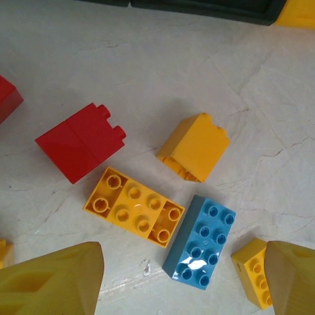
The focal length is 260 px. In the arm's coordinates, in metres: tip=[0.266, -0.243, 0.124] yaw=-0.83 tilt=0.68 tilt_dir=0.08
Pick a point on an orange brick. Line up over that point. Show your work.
Orange brick: pixel (134, 206)
Where the gripper would land: (125, 220)
Gap right in the picture ≈ 0.006 m
Gap up in the picture ≈ 0.008 m
Picture right, in the arm's axes = (cos(yaw), sin(yaw)) = (cos(-0.83), sin(-0.83)) = (0.675, -0.738)
Picture up, in the arm's axes = (-sin(yaw), cos(yaw)) = (0.738, 0.675)
Move = gap right × picture right + gap up × picture up = 0.006 × (0.675, -0.738) + 0.008 × (0.738, 0.675) = (0.010, 0.001) m
New position = tip + move = (0.266, -0.243) + (0.010, 0.001) = (0.276, -0.242) m
Distance to move = √(0.010² + 0.001²) = 0.010 m
Already lined up (within 0.02 m)? 0.010 < 0.02, so yes
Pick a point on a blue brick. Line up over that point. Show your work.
Blue brick: pixel (200, 242)
Where the gripper would land: (125, 220)
Gap right in the picture ≈ 0.057 m
Gap up in the picture ≈ -0.021 m
Picture right, in the arm's axes = (cos(yaw), sin(yaw)) = (cos(-0.83), sin(-0.83)) = (0.675, -0.738)
Picture up, in the arm's axes = (-sin(yaw), cos(yaw)) = (0.738, 0.675)
Move = gap right × picture right + gap up × picture up = 0.057 × (0.675, -0.738) + (-0.021) × (0.738, 0.675) = (0.023, -0.056) m
New position = tip + move = (0.266, -0.243) + (0.023, -0.056) = (0.289, -0.299) m
Distance to move = √(0.023² + (-0.056)²) = 0.061 m
Already lined up (within 0.02 m)? 0.061 ≥ 0.02, so no
